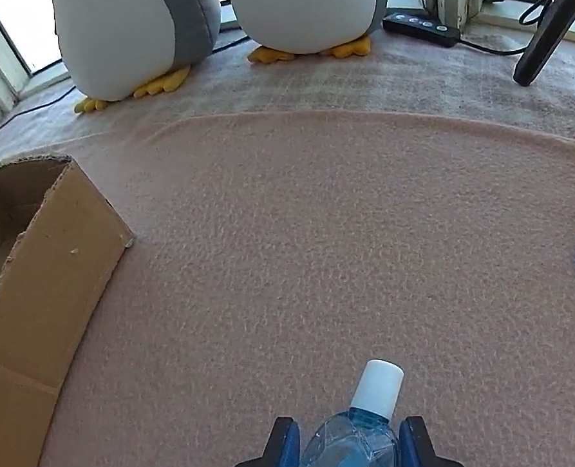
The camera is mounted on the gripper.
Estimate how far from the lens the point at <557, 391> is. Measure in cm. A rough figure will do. Depth: 12 centimetres.
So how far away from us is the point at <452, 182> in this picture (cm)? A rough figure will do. 19 centimetres or so.
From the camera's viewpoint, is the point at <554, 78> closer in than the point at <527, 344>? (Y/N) N
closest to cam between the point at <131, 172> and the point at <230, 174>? That's the point at <230, 174>.
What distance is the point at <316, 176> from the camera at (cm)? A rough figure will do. I'd say 22 centimetres.
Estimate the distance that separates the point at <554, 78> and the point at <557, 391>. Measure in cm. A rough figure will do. Straight line: 24 centimetres.
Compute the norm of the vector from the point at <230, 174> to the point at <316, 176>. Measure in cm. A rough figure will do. About 5 centimetres.
